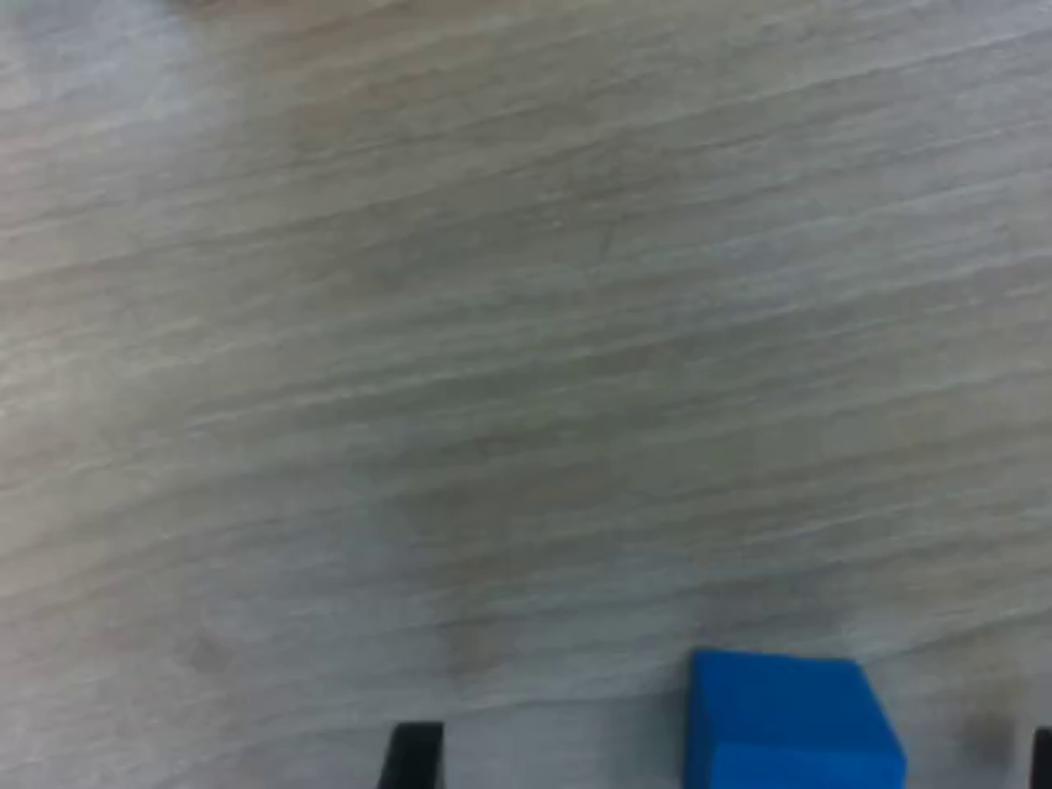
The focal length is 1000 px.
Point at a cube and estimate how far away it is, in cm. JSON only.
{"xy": [793, 727], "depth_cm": 13.7}
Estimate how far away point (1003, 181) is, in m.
0.14
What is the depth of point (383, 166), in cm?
14.4
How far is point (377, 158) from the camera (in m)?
0.14
